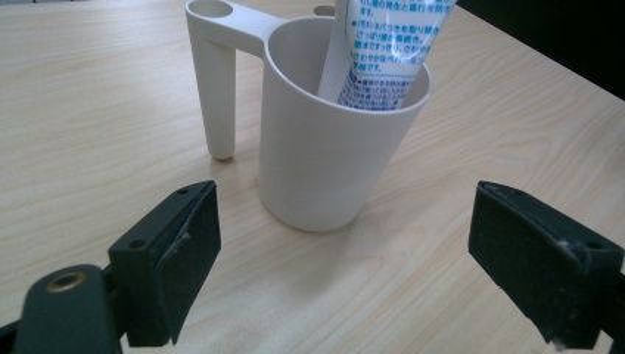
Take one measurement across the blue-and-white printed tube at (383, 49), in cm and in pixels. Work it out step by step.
True span ≈ 3.5 cm
Edges: (330, 38), (424, 58)
Span in pixels = sqrt((424 - 330)^2 + (58 - 38)^2) = 96 px
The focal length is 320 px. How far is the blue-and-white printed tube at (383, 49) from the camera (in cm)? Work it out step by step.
Depth = focal length * true span / span in pixels = 320 * 3.5 / 96 = 11.7 cm
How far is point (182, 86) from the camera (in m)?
0.258
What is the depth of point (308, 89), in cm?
18.2
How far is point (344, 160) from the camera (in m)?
0.139
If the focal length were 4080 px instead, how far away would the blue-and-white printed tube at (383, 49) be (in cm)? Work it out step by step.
Depth = focal length * true span / span in pixels = 4080 * 3.5 / 96 = 148.8 cm
